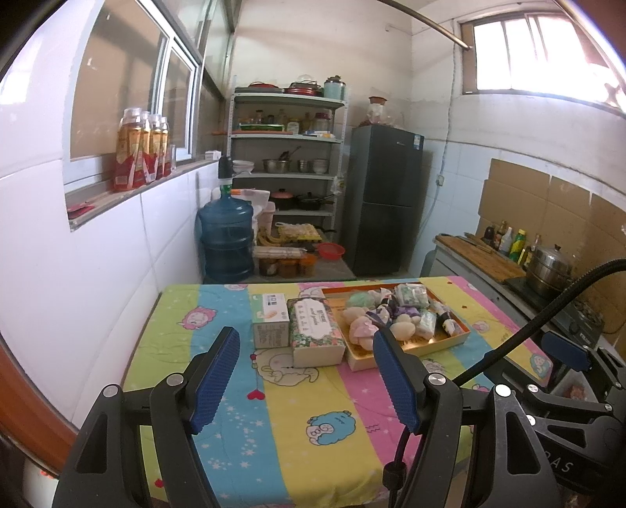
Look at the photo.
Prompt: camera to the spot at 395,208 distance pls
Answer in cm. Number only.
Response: 214.1

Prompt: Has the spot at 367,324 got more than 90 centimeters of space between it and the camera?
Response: No.

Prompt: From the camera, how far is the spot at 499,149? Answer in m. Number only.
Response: 1.222

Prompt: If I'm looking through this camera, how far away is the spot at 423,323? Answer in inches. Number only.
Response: 18.5

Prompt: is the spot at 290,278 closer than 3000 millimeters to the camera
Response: Yes.

